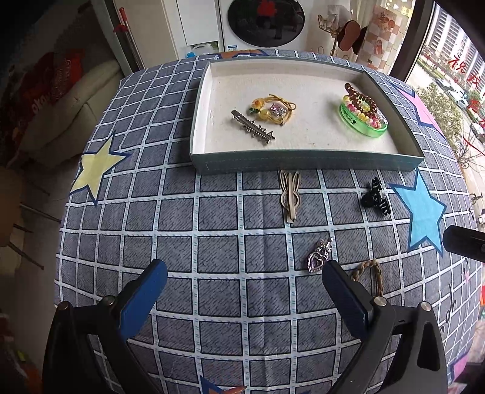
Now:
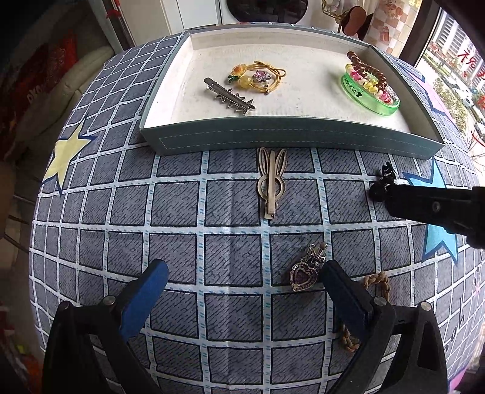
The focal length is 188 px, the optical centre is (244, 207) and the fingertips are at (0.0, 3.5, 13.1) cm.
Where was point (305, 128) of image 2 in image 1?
[313, 157]
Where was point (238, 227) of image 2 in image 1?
[268, 229]
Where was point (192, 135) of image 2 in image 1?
[232, 161]
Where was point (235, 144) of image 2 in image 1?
[262, 167]
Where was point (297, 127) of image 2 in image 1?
[308, 156]
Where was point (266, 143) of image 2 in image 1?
[284, 166]
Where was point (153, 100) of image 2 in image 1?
[194, 129]
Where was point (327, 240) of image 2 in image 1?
[331, 236]
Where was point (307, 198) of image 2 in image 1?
[316, 206]
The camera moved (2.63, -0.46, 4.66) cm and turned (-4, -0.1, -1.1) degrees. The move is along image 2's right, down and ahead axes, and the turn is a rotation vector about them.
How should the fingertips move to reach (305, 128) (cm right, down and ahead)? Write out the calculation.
Match in image 1: (313, 157)
Lens distortion: too large to triangulate
Depth by eye ≈ 11.7 cm
Right of the camera ≈ 4.2 cm
Down from the camera ≈ -5.4 cm
From the fingertips = (right, down, depth) - fingertips = (4.2, -5.4, 11.7) - (0.0, 3.5, 13.1) = (4.2, -8.9, -1.4) cm
Between the fingers? no
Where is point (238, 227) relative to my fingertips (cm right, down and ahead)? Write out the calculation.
Match in image 1: (268, 229)
Lens distortion: small
With the camera's turn undone = (268, 229) rotated by (4, 0.1, 1.1) degrees = (268, 216)
Shift in x = 268 - 238 = 30 px
Pixels from centre = 268 - 244 = 24 px
Depth = (focal length × move right - pixels from centre × move ahead) / shift = (188 × 2.63 - 24 × 4.66) / 30 = (494.44 - 111.84) / 30 = 382.6 / 30 = 12.8 cm
Right of the camera = (x - centre x) × depth / focal length = (238 - 244) × 12.8 / 188 = -0.4 cm
Down from the camera = (y - centre y) × depth / focal length = (227 - 207) × 12.8 / 188 = 1.4 cm
From the fingertips = (right, down, depth) - fingertips = (-0.4, 1.4, 12.8) - (0.0, 3.5, 13.1) = (-0.4, -2.1, -0.3) cm
Between the fingers? no
